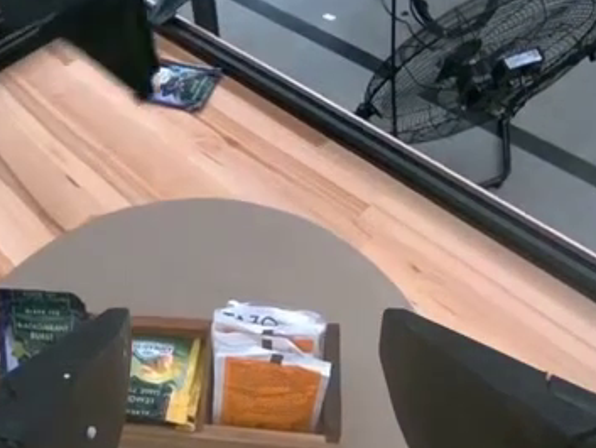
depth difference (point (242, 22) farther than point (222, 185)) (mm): 1594
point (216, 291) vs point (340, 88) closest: point (216, 291)
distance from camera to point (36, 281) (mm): 427
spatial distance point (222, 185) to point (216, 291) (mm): 112
